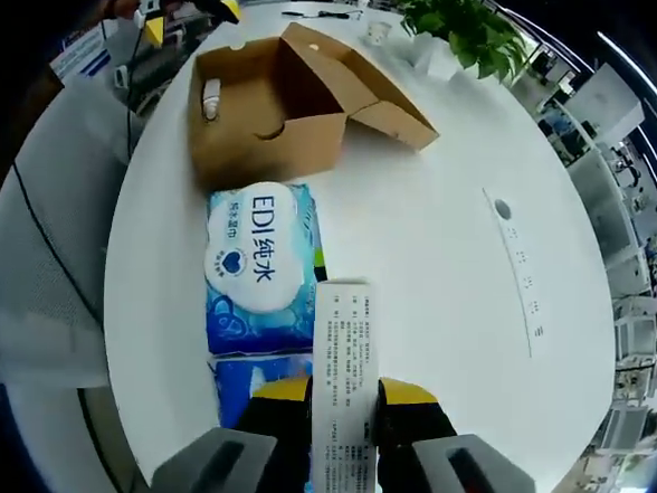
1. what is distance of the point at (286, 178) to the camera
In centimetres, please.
26.5
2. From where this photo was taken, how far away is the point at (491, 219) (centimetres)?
30.1
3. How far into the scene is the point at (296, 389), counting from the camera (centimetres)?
8.3
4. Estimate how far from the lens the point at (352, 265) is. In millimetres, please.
242
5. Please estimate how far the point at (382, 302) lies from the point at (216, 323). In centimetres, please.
16.0
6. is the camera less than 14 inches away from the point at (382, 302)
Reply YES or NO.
YES.
